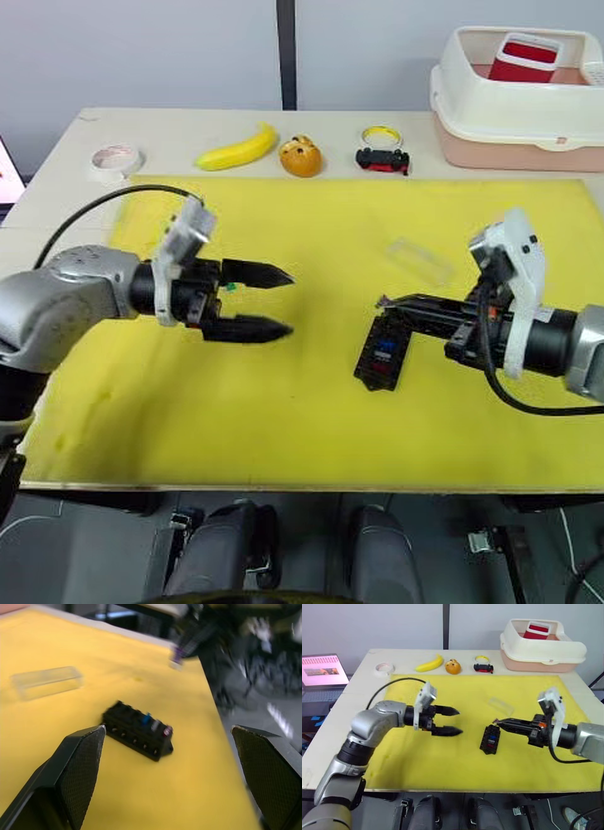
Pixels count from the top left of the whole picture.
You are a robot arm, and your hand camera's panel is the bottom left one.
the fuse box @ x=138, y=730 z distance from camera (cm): 22.1
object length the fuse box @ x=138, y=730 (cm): 9.8
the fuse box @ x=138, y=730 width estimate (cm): 4.9
